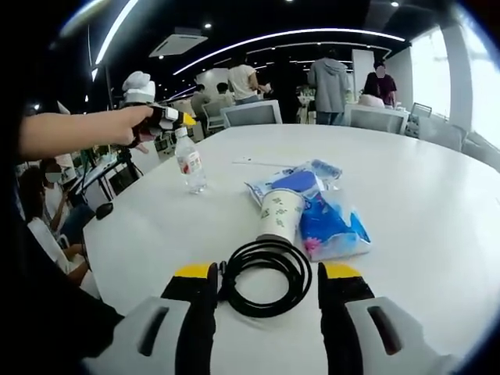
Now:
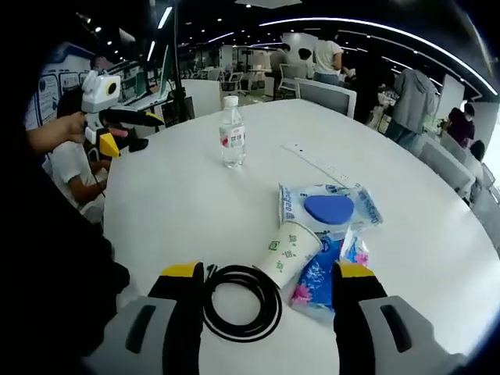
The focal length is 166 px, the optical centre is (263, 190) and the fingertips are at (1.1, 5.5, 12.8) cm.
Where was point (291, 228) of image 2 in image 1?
[271, 195]
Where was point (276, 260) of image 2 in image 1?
[273, 220]
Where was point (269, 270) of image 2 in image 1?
[273, 229]
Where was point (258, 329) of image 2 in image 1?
[295, 300]
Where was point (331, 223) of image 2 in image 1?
[302, 190]
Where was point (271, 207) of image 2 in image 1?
[246, 202]
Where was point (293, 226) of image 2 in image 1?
[272, 193]
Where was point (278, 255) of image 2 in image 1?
[273, 216]
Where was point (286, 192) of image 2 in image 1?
[253, 186]
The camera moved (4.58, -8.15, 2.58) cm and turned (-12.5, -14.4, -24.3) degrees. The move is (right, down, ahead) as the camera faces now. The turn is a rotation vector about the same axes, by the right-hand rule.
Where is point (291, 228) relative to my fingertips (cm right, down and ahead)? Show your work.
In image 1: (271, 195)
Lens distortion: small
With the camera's turn undone = (271, 195) rotated by (12.5, 14.4, 24.3) degrees = (318, 171)
Shift in y = 171 − 228 = -57 px
Pixels from centre = 171 − 190 = -19 px
Depth = (focal length × move down − pixels from centre × move ahead) ÷ shift = (166 × (-8.15) − (-19) × 2.58) ÷ (-57) = (-1352.9 − (-49.02)) ÷ (-57) = -1303.88 ÷ (-57) = 22.9 cm
Right of the camera ≈ 4.0 cm
Down from the camera ≈ 5.3 cm
From the fingertips = (right, down, depth) − fingertips = (4.0, 5.3, 22.9) − (1.1, 5.5, 12.8) = (2.9, -0.2, 10.1) cm
Between the fingers? no
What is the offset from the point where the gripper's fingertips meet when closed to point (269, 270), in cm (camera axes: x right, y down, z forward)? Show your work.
In image 1: (273, 229)
Lens distortion: too large to triangulate
Estimated depth ≈ 19.1 cm
Right of the camera ≈ 0.8 cm
Down from the camera ≈ 10.0 cm
From the fingertips = (right, down, depth) − fingertips = (0.8, 10.0, 19.1) − (1.1, 5.5, 12.8) = (-0.3, 4.5, 6.3) cm
Between the fingers? no
